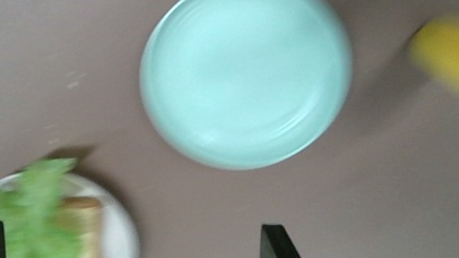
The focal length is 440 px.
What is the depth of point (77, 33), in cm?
46.6
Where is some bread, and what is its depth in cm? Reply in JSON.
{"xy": [87, 207], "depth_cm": 51.2}
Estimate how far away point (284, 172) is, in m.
0.49
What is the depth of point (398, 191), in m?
0.48
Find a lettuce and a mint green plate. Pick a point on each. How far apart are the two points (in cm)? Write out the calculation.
Lettuce: pixel (42, 233), depth: about 52.8 cm
Mint green plate: pixel (248, 61), depth: about 44.9 cm
Difference across the image: about 31.2 cm
Depth difference = 52.8 - 44.9 = 7.9 cm
Distance = sqrt(difference across the image^2 + depth difference^2) = sqrt(31.2^2 + 7.9^2) = 32.2 cm
